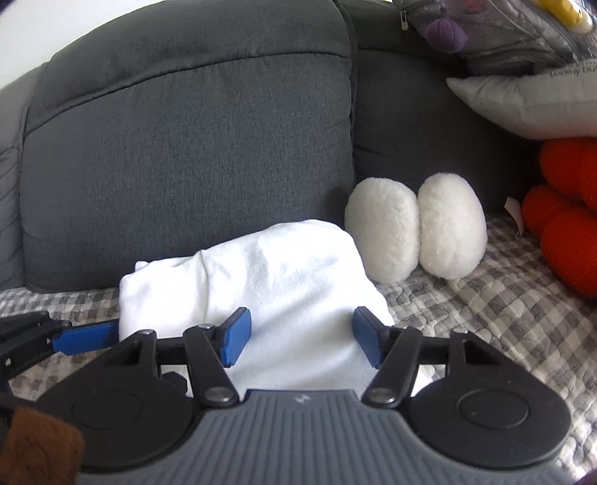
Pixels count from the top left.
Range to the folded white garment near (283, 283)?
1. 121 millimeters
2. 175 millimeters
3. 84 millimeters
2
Distance of the surface at (74, 321) from the lens?
1. 248 millimeters
2. 448 millimeters
1
Which is nearest the camera out of the surface at (278, 32) and the surface at (410, 335)?
1. the surface at (278, 32)
2. the surface at (410, 335)
2
What is the true 3D distance from the folded white garment near (283, 283) to the surface at (502, 80)?
1. 634 millimeters
2. 424 millimeters
2
What's the depth to the surface at (502, 80)?
1. 133 millimeters
2. 32 millimeters
3. 273 millimeters
4. 65 millimeters
3
In this image, is the surface at (142, 97) over 120 millimeters away from the camera?
1. Yes
2. No
1
depth check: the surface at (79, 163) vs the surface at (191, 447), which is farther
1. the surface at (79, 163)
2. the surface at (191, 447)
1
